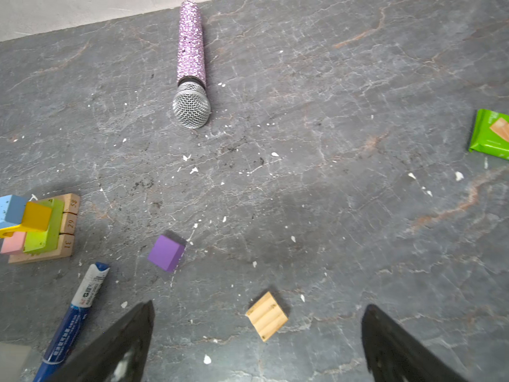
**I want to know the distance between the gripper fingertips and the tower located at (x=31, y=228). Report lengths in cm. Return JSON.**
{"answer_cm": 30}

